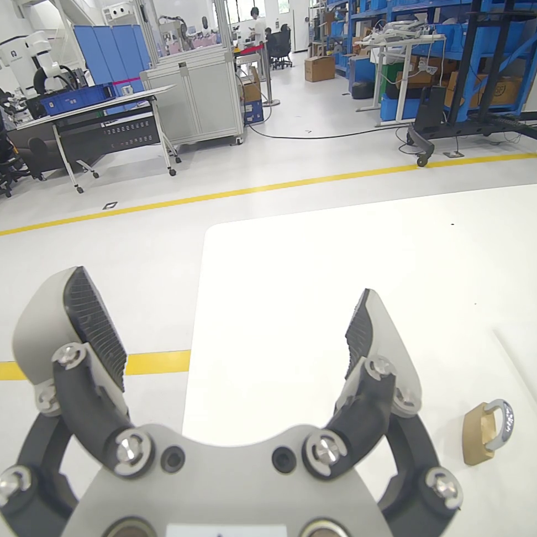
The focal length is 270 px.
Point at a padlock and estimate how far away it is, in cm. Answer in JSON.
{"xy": [484, 432], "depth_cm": 20.0}
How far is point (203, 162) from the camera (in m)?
2.791
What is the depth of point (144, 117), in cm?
244.7
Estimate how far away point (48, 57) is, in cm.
271.5
